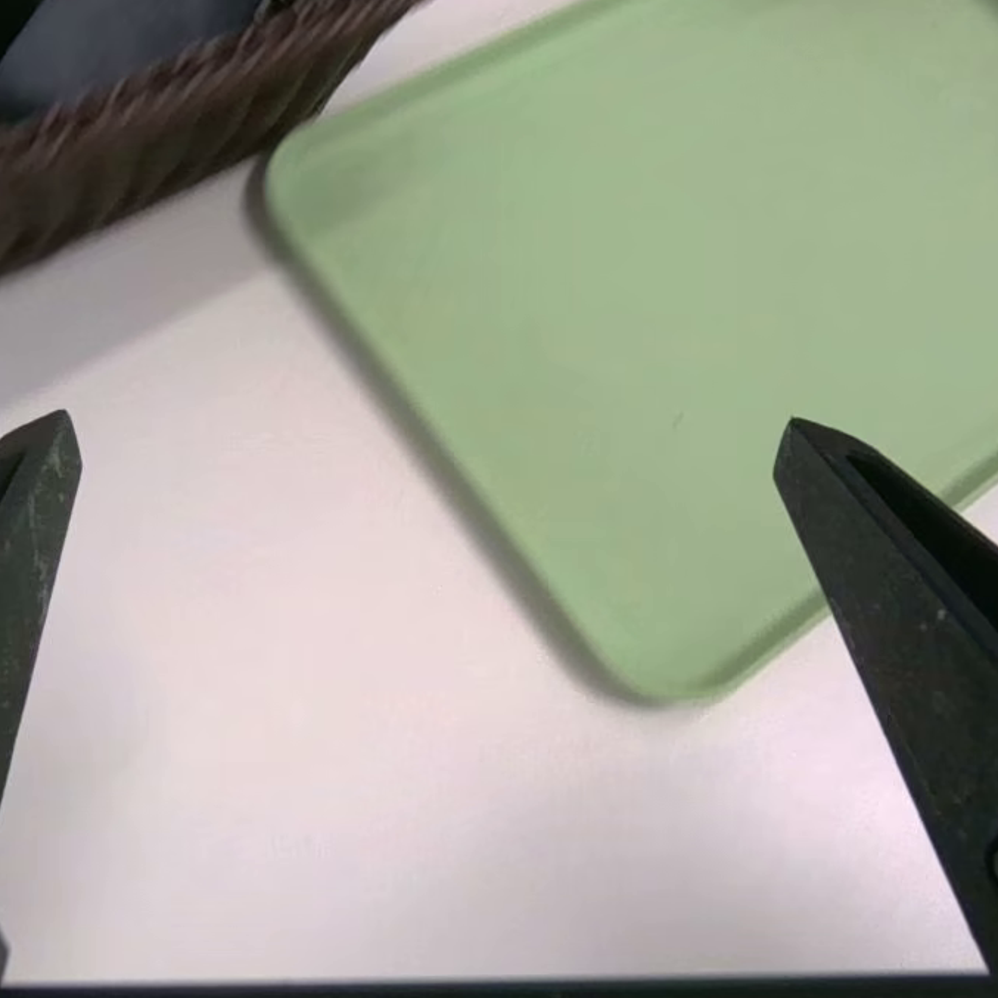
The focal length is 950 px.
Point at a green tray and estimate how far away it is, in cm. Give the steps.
Position in the image: (776, 196)
Endpoints: (585, 1), (970, 494)
Size in the image = sqrt((970 - 585)^2 + (494 - 1)^2) = 626 px
Actual size: about 27.0 cm
Depth = focal length * actual size / size in the image = 950 * 27.0 / 626 = 41.0 cm
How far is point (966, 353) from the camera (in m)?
0.387
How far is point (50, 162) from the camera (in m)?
0.273
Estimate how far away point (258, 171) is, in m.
0.392
